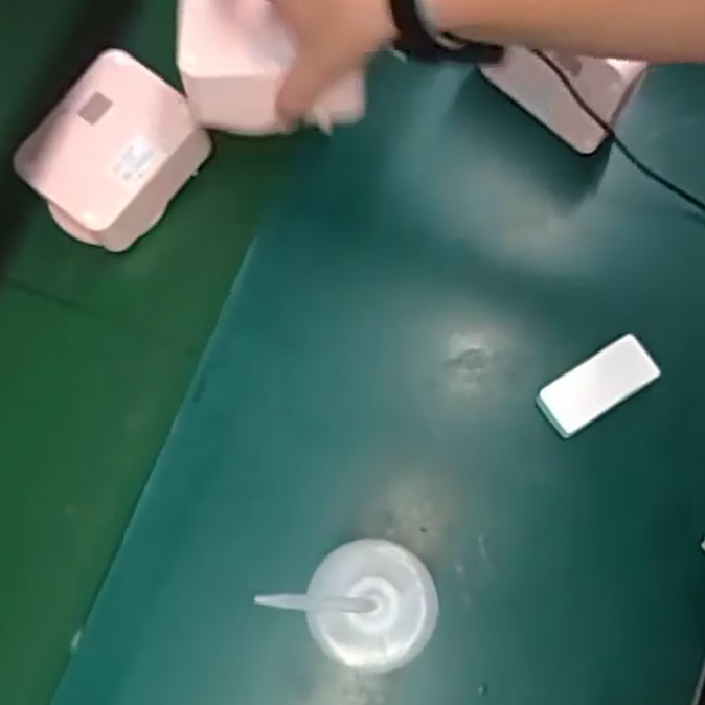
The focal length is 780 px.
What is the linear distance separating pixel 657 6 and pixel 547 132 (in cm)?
22.9

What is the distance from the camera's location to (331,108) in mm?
566

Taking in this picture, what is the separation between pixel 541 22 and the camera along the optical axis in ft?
1.53

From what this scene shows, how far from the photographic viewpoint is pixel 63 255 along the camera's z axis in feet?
2.17

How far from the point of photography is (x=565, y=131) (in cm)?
65.8

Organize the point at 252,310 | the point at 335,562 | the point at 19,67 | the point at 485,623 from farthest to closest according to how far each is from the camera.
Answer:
the point at 19,67 > the point at 252,310 > the point at 485,623 > the point at 335,562

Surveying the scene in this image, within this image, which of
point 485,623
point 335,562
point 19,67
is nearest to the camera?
point 335,562

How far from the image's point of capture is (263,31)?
1.920 ft

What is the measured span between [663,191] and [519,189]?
0.12m

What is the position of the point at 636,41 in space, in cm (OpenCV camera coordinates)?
(16.1, -17.2, 46.4)

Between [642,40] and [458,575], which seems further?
[458,575]

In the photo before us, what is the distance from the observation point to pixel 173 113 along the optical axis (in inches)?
25.25

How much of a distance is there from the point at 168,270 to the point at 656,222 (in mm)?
416

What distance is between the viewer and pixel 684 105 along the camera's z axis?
0.67 metres

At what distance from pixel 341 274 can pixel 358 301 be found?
2.7 cm

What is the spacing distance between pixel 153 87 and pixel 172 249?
12.2 cm

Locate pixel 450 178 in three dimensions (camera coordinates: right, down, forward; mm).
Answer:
(86, -145, 694)

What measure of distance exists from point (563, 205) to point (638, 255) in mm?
78

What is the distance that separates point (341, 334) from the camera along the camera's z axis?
26.23 inches

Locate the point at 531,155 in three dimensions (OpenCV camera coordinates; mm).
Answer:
(153, -162, 684)

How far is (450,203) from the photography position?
0.70 meters

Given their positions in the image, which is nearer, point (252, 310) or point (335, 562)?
point (335, 562)

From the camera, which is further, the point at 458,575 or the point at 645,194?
the point at 645,194
